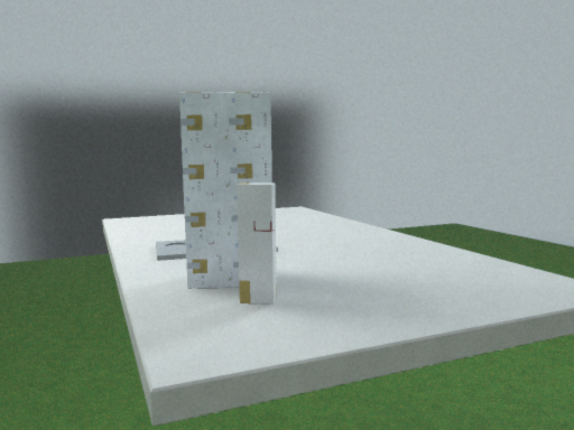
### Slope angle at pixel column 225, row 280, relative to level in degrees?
90

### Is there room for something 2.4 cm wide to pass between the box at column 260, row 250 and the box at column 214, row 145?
yes

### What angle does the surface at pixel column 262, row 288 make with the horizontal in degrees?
90

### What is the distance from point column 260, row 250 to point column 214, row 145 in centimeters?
14.6

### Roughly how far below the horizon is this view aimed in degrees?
8

